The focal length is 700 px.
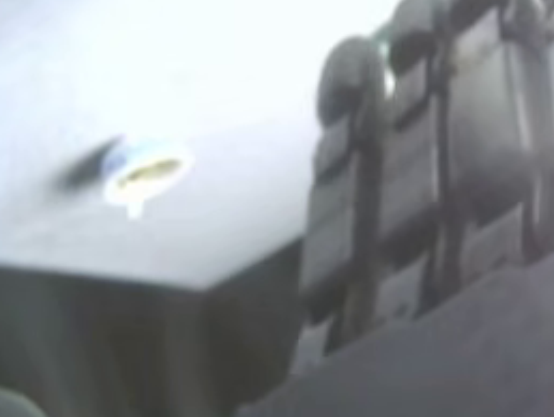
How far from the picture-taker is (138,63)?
0.979 feet

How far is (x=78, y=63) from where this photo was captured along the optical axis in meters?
0.278

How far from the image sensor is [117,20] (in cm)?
26.5

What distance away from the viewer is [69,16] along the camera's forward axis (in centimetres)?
25.0

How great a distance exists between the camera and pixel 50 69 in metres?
0.273
